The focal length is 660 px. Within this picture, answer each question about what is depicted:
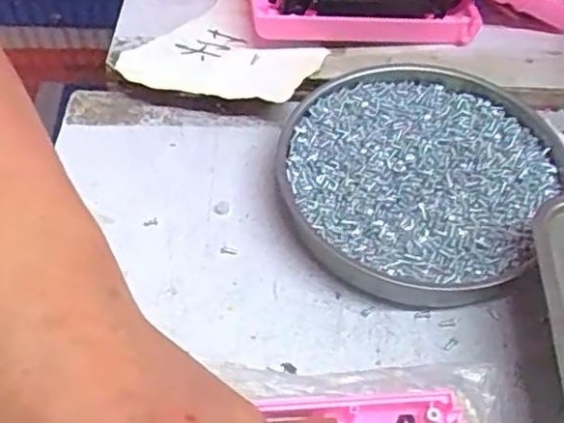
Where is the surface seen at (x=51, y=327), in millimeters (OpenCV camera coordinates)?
(-59, 30, 168)

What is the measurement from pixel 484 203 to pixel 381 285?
0.218 feet

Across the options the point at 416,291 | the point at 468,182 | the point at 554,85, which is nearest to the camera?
the point at 416,291

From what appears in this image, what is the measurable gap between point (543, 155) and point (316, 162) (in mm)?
111

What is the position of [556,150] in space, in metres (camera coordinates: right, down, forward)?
(0.133, -0.030, 0.319)

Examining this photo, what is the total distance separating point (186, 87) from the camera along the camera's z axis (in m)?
0.35

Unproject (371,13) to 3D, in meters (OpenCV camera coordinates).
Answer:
(0.049, -0.109, 0.362)

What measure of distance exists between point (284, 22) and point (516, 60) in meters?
0.14

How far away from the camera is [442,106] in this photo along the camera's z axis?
0.35 metres

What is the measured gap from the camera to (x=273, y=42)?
0.36 m

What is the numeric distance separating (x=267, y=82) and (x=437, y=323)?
0.15 meters

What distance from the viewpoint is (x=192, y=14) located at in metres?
0.39

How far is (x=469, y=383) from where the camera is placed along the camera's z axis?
0.24 metres

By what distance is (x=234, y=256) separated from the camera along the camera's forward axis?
30.6 cm

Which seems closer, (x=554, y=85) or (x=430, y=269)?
(x=430, y=269)

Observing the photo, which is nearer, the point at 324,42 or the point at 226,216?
the point at 226,216

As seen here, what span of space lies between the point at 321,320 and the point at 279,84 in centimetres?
13.0

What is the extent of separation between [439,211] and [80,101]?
204 millimetres

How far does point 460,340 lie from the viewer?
28.4 centimetres

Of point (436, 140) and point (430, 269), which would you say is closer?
point (430, 269)

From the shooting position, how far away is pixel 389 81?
1.165 ft

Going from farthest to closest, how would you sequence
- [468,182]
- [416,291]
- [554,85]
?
[554,85], [468,182], [416,291]

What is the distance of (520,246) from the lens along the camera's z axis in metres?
0.29
